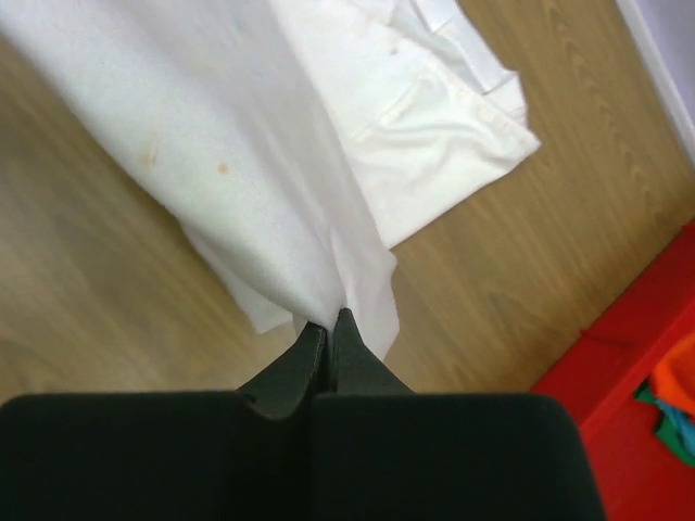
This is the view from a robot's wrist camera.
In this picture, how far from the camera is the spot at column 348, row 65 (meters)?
0.285

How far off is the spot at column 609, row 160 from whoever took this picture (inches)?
14.4

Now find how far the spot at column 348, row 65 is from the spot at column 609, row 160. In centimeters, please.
24.5

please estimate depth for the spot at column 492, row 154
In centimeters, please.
31.4

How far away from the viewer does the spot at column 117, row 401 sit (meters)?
0.034

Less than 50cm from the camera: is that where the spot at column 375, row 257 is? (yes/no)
yes

